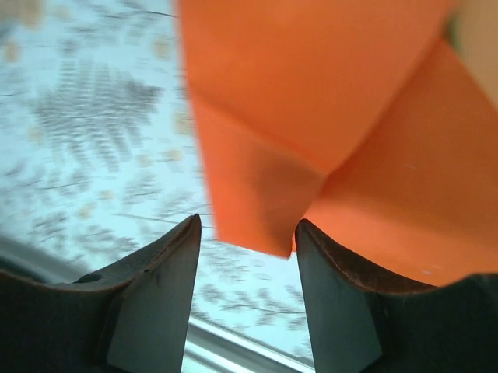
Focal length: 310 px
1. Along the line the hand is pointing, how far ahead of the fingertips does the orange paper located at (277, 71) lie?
0.087 meters.
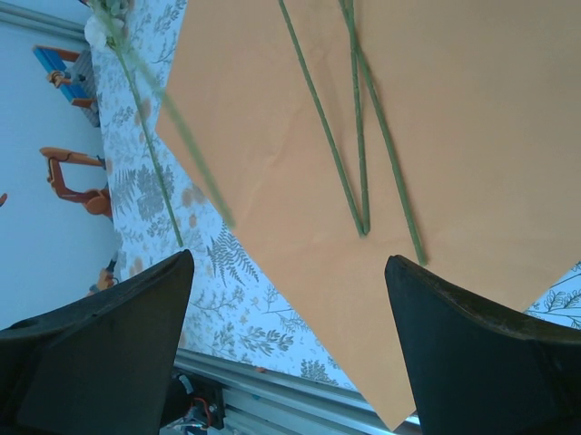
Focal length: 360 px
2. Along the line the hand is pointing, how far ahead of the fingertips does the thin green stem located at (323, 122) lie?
0.224 meters.
